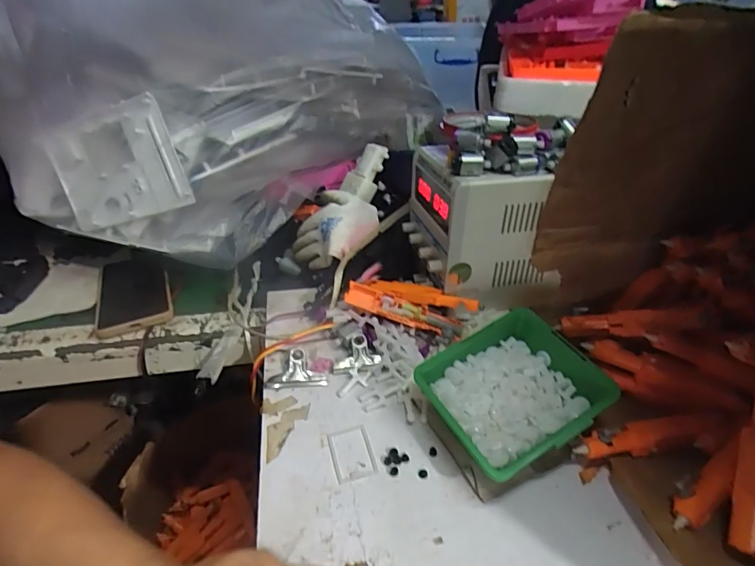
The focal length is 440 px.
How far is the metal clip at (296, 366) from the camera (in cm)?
41.5
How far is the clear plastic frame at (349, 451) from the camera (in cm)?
35.5
